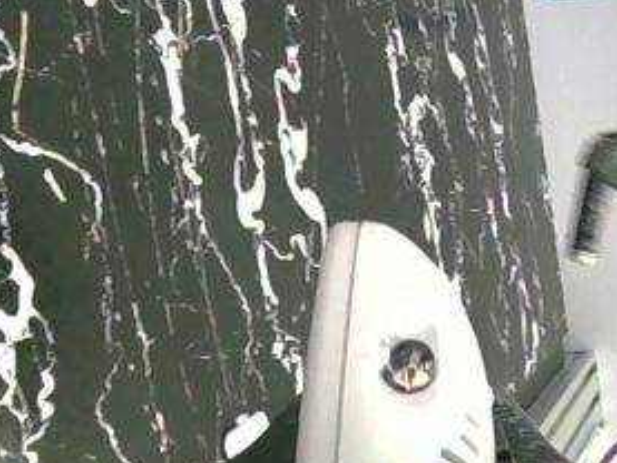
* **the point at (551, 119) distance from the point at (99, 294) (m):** 0.59
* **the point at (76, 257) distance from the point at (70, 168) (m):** 0.03
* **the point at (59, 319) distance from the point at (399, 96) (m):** 0.28
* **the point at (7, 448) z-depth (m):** 0.24
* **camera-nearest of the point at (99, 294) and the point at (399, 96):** point at (99, 294)
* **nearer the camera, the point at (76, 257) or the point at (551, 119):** point at (76, 257)
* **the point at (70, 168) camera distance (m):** 0.28
